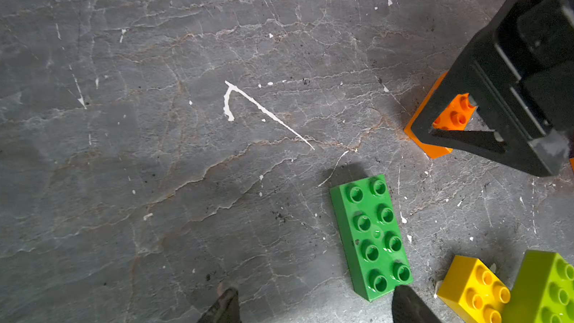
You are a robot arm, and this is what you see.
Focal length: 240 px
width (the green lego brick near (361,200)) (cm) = 4
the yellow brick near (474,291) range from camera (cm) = 15
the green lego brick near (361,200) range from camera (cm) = 14
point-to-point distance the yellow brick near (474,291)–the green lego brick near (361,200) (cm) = 9
